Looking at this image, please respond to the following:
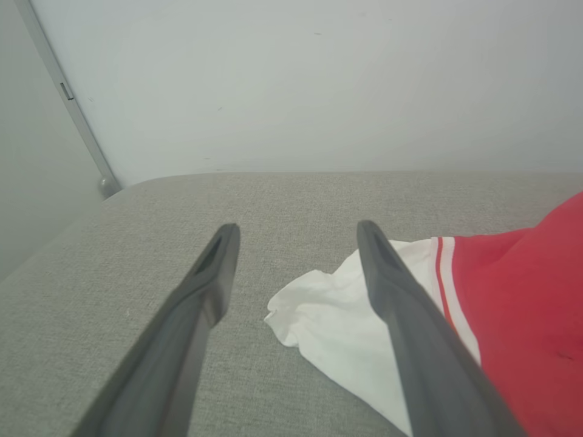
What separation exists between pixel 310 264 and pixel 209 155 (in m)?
0.51

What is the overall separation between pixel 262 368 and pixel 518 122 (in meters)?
0.58

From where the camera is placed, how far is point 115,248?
12.84 inches

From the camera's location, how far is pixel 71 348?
22.8cm

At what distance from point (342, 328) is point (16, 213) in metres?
0.69

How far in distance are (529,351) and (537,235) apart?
0.10 m

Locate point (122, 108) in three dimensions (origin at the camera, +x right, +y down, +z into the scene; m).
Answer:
(-0.379, -0.246, 0.675)

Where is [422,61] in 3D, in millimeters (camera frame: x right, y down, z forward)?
(221, -267, 476)

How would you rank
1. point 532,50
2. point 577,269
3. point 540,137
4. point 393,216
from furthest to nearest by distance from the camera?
point 540,137 > point 532,50 > point 393,216 > point 577,269

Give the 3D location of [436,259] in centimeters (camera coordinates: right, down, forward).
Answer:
(11.1, 3.2, 22.2)

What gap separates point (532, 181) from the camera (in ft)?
1.10

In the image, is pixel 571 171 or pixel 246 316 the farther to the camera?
pixel 571 171

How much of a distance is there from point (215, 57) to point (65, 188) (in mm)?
450

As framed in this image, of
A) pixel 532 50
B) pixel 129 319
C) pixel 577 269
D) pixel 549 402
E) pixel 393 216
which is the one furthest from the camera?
pixel 532 50

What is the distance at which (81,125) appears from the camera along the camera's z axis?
0.70 m

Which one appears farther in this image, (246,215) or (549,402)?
(246,215)

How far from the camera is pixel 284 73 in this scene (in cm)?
54.4

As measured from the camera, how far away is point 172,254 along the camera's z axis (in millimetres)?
301

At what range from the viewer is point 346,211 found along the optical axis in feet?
1.06

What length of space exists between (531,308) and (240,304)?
20.2 cm

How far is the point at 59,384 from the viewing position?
20.6 cm

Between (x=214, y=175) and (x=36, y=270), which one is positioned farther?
(x=214, y=175)

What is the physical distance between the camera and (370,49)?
486mm
